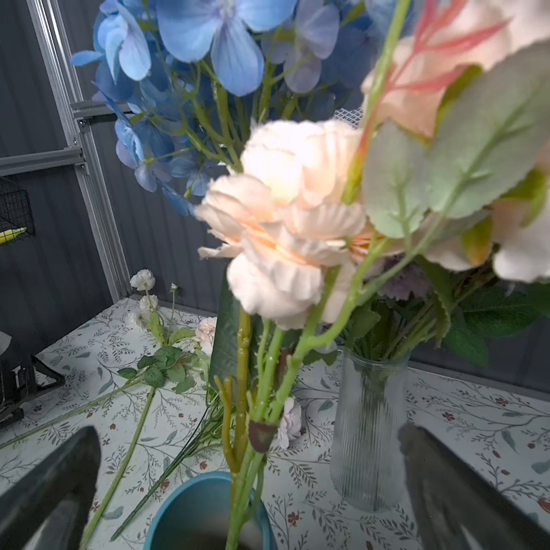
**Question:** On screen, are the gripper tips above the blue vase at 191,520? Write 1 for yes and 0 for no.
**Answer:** 1.

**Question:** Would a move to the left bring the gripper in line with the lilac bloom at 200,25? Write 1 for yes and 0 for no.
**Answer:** 1

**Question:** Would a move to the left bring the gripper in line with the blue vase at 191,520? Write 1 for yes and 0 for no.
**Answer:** 1

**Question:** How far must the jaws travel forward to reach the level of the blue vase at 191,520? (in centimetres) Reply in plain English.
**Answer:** 4.6 cm ahead.

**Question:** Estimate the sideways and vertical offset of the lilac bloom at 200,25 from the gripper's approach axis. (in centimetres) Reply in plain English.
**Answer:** Shift 2.1 cm to the left and 11.2 cm up.

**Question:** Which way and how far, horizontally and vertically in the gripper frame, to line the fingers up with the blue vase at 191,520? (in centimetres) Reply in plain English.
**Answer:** To center the blue vase at 191,520 on the tool axis, the gripper moves 4.2 cm to the left and 13.2 cm down.

